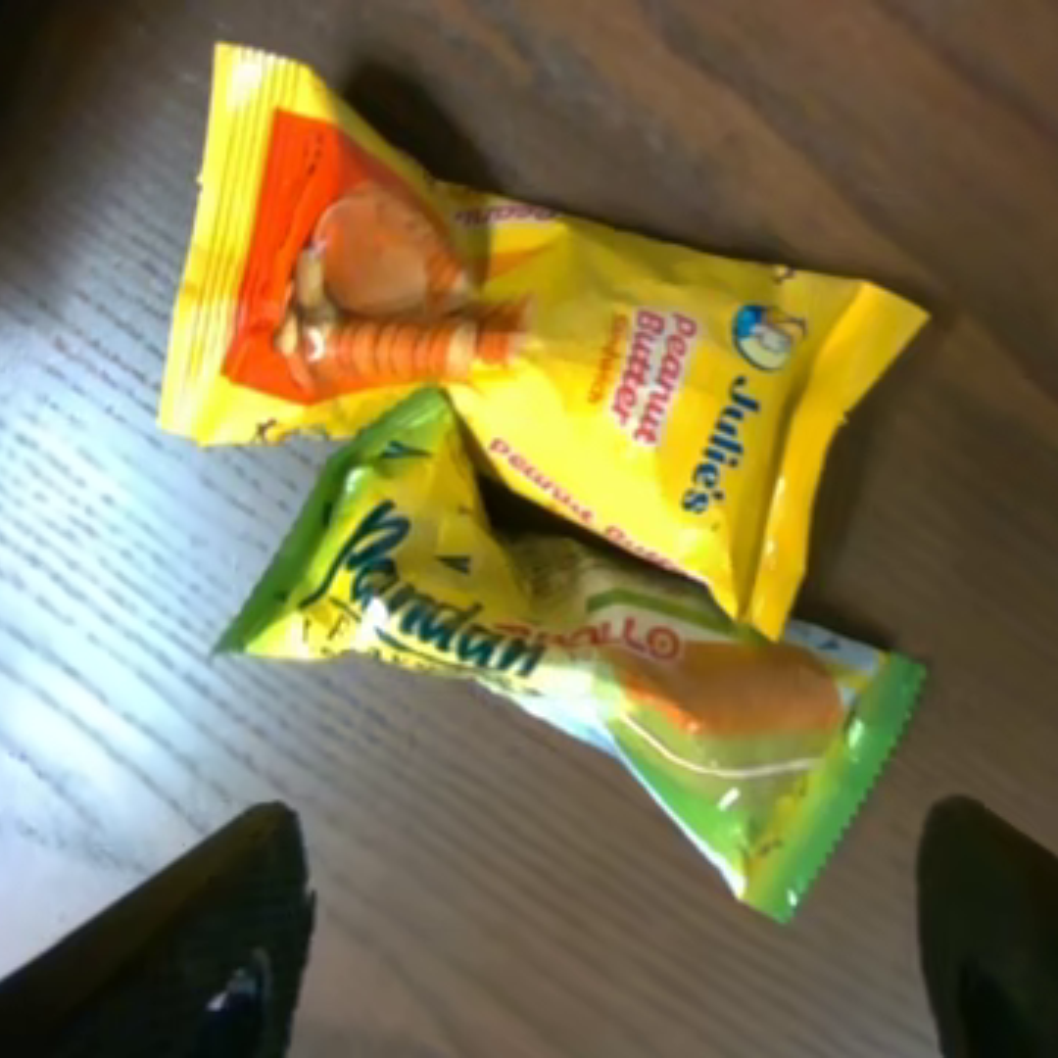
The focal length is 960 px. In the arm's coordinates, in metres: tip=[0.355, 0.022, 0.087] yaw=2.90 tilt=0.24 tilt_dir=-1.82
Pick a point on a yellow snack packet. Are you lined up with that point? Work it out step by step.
Yellow snack packet: at (650, 365)
Where the gripper would land: (600, 652)
Gap right in the picture: about 0.008 m
Gap up in the picture: about 0.048 m
Picture right, in the arm's axes = (cos(yaw), sin(yaw)) = (cos(2.90), sin(2.90)) = (-0.971, 0.239)
Picture up, in the arm's axes = (-sin(yaw), cos(yaw)) = (-0.239, -0.971)
Move = gap right * picture right + gap up * picture up = 0.008 * (-0.971, 0.239) + 0.048 * (-0.239, -0.971) = (-0.019, -0.045) m
Goal = tip + move = (0.355, 0.022) + (-0.019, -0.045) = (0.336, -0.023) m
Length of the move = sqrt((-0.019)^2 + (-0.045)^2) = 0.049 m
Lined up (within 0.02 m)? 0.049 >= 0.02, so no
